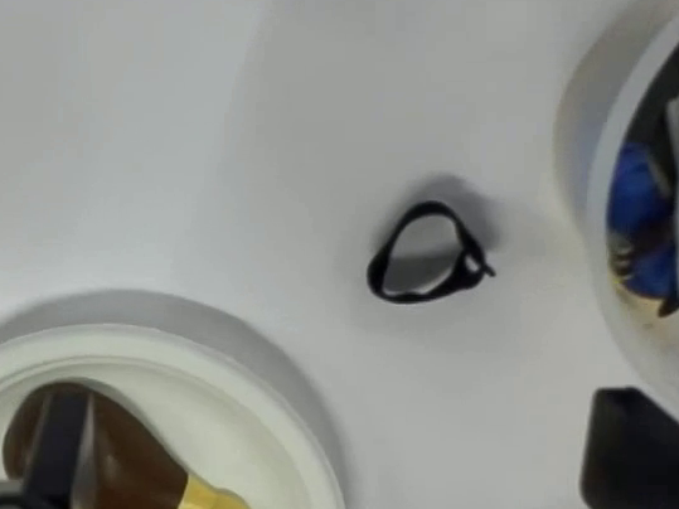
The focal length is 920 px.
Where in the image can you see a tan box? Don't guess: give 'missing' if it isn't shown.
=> missing
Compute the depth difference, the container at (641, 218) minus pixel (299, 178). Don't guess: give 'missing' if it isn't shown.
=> Around -0.050 m, I think.
